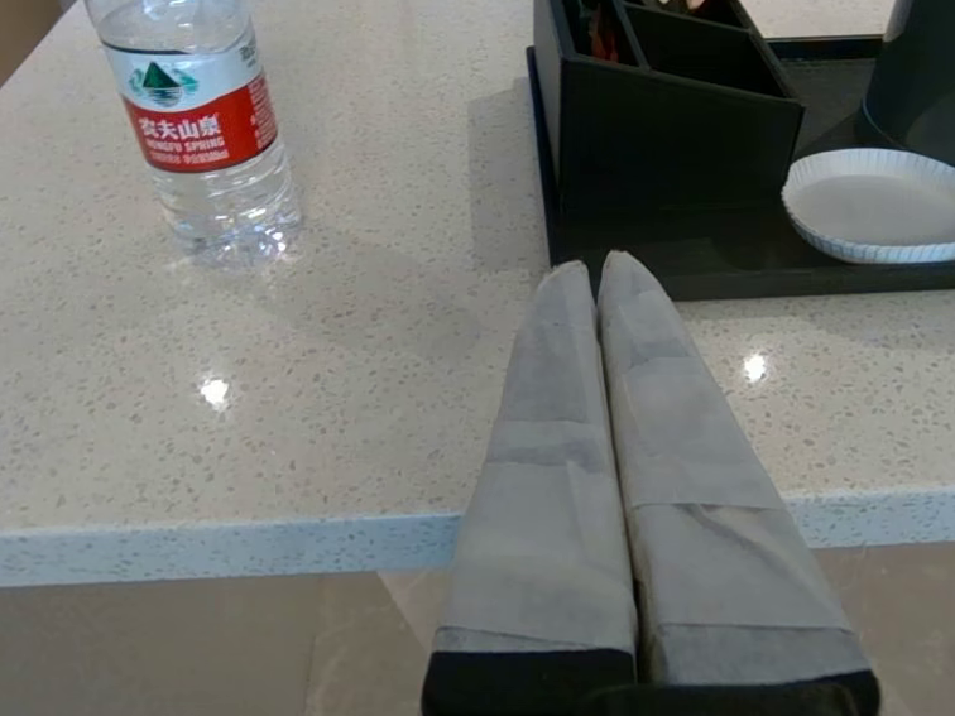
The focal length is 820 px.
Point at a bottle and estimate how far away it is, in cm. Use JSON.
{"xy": [195, 100], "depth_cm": 30.8}
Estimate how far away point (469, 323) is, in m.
0.379
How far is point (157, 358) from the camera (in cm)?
36.8
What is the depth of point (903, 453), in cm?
31.8
